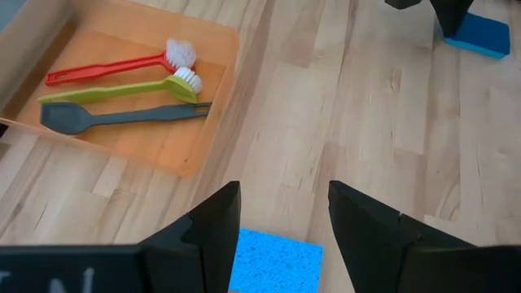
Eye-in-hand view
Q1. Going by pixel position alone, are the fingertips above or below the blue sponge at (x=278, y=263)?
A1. above

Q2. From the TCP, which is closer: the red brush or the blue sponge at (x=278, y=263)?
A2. the blue sponge

